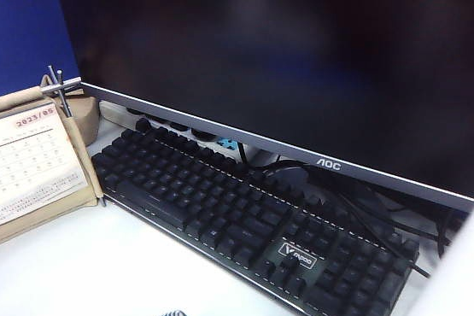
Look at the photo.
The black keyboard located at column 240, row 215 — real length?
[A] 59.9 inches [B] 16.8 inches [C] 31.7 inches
B
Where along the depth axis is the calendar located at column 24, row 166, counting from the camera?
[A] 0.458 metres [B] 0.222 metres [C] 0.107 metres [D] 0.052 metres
A
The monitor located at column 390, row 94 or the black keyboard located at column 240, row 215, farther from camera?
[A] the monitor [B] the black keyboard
B
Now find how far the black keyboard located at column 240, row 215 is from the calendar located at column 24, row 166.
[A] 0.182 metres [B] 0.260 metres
B
